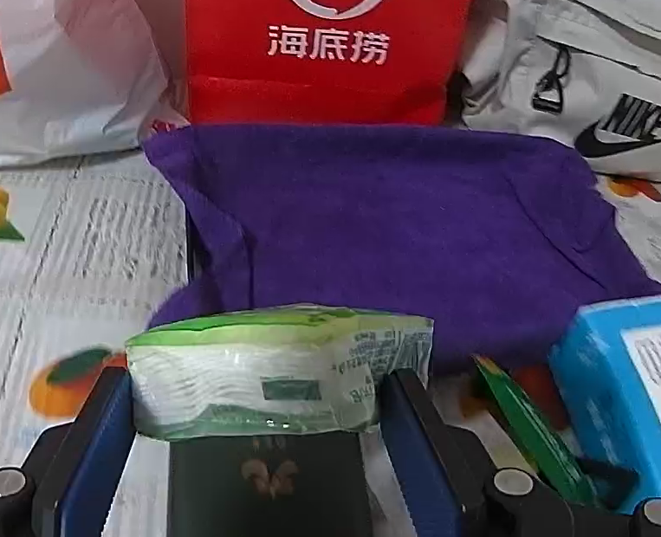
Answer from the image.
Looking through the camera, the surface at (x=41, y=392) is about 25.6 centimetres away.
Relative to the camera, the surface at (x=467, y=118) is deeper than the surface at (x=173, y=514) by 33.5 centimetres.
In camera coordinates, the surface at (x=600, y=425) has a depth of 27.1 centimetres.
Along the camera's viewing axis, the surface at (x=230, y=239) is 33.0 centimetres out.
